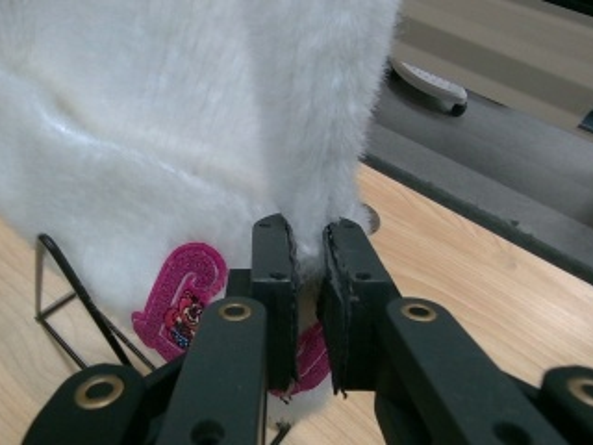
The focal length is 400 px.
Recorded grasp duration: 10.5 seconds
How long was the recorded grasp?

10.5 seconds

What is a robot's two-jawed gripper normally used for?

It is used to grasp, hold and move objects.

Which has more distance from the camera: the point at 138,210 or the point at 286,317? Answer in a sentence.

Of the point at 286,317 and the point at 138,210, the more remote from the camera is the point at 138,210.

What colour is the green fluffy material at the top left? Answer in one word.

White

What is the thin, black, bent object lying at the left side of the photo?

A black wire frame

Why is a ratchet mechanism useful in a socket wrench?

It lets you keep turning a fastener in one direction without removing and repositioning the wrench.

